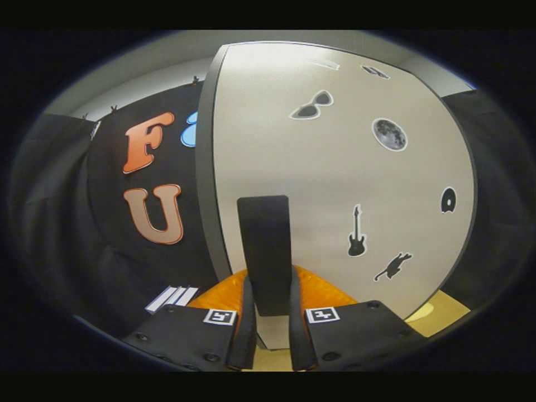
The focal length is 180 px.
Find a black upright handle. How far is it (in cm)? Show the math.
Pixel: (263, 234)
Edges: (245, 258), (290, 255)
Apparent size = √((290 - 245)² + (258 - 255)²) = 45 px
True size ≈ 2.9 cm
Depth = focal length · true size / apparent size = 180 · 2.9 / 45 = 11.6 cm
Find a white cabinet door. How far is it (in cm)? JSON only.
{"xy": [334, 184], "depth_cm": 14.2}
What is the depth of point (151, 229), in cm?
67.7
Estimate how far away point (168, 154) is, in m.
0.67
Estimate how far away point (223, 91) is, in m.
0.12
